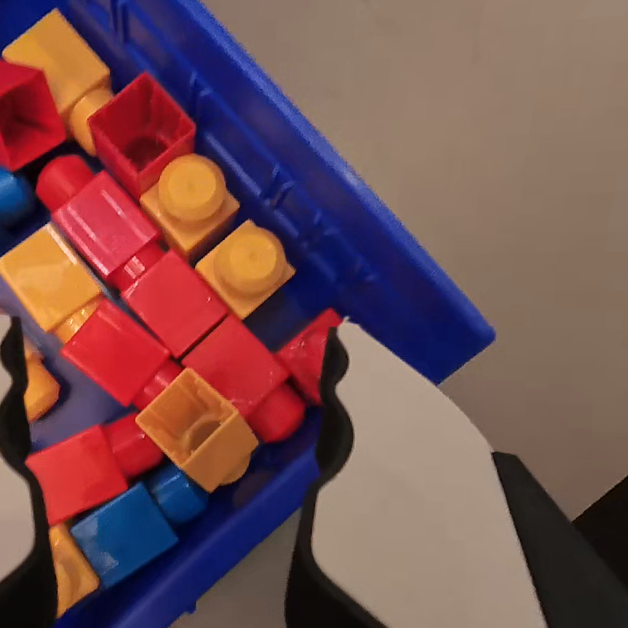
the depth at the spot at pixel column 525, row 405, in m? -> 0.323 meters
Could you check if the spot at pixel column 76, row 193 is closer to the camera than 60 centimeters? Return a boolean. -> true
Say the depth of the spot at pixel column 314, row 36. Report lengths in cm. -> 32.1 centimeters
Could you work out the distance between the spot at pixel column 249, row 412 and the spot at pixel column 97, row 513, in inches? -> 3.1 inches
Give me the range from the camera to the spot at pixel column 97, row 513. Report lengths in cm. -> 23.1 centimeters
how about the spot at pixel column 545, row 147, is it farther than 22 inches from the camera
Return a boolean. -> false
